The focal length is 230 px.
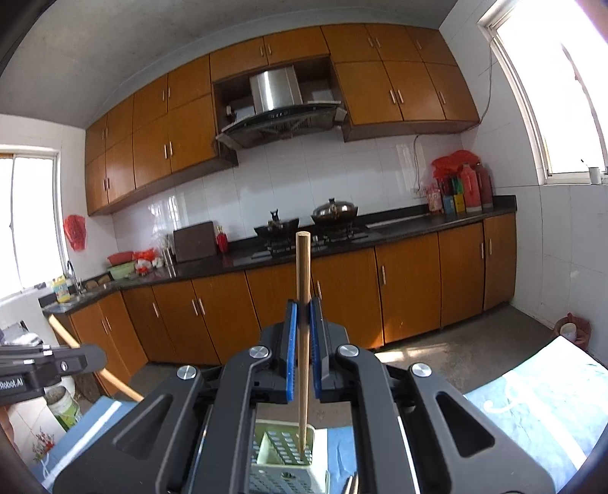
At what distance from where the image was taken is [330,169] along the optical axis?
5.833 feet

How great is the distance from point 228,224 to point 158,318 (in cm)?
96.3

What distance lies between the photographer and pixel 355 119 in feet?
4.449

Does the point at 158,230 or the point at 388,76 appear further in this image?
the point at 158,230

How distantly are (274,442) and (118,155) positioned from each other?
2.303m

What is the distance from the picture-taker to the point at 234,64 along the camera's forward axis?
1.320 m

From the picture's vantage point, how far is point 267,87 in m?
1.388

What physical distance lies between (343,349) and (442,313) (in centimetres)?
159.7

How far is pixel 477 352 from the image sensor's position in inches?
40.84

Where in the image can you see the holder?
[283, 450]

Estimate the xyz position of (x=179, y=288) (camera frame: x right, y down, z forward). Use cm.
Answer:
(-82.4, 27.7, 138.9)

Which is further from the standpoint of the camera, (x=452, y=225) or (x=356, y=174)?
(x=356, y=174)

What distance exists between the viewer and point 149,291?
141.6cm

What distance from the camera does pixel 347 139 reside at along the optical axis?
1.676 metres

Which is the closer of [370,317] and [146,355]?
[370,317]

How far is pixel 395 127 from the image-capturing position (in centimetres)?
144.7

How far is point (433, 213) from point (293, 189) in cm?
115.1

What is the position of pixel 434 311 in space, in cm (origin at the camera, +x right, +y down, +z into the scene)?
(85.3, 42.2, 132.5)
